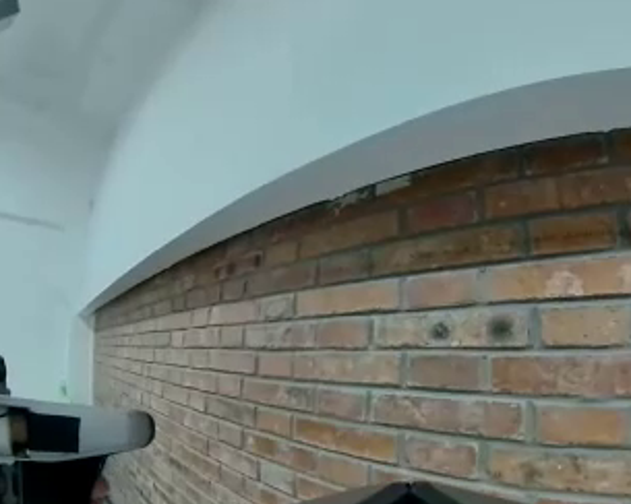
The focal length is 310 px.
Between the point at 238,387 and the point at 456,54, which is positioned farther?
the point at 238,387

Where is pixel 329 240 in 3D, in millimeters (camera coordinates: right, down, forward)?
(25, -21, 583)

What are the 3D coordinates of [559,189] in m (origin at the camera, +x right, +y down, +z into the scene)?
(0.289, -0.097, 0.319)

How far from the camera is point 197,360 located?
2.830 feet

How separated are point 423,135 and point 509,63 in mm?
125

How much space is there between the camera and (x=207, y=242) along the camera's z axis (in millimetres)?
809

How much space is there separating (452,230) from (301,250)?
0.310 metres

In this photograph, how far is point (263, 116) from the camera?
597 mm

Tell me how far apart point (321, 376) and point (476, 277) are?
307mm

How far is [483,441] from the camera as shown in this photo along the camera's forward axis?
292 millimetres

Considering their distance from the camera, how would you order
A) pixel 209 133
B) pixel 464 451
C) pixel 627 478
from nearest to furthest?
pixel 627 478 → pixel 464 451 → pixel 209 133

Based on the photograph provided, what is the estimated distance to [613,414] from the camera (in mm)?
197

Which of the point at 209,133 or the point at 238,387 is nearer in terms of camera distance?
the point at 238,387

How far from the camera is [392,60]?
399 millimetres

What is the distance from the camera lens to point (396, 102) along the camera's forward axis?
1.204 feet

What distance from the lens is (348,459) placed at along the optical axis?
426mm

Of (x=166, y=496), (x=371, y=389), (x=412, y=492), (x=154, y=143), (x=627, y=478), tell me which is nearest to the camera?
(x=412, y=492)

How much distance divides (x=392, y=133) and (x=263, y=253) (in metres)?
0.435

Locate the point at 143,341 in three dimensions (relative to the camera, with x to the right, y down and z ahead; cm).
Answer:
(-72.8, 33.2, 127.5)

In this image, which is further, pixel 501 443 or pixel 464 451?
pixel 464 451

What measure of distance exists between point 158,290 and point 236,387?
70.1 centimetres

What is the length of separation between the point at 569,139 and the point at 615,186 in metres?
0.091

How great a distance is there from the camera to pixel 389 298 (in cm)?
45.5
